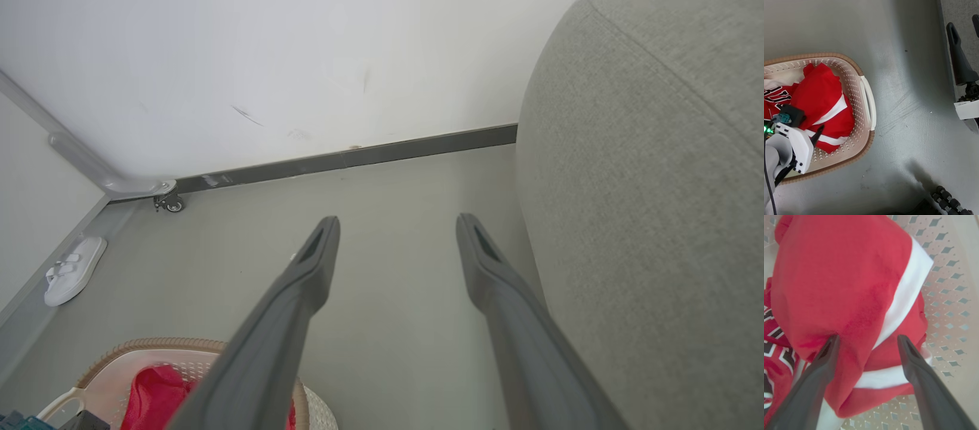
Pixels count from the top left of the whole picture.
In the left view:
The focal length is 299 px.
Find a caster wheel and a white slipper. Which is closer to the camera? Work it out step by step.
Caster wheel: pixel (171, 202), depth ≈ 71.0 cm
White slipper: pixel (74, 270), depth ≈ 63.1 cm
Comparison: 63.1 < 71.0
Answer: white slipper
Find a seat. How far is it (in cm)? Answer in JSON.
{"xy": [643, 209], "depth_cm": 13.4}
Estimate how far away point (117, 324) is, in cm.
54.8
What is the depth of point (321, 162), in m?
0.668
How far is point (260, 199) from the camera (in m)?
0.675
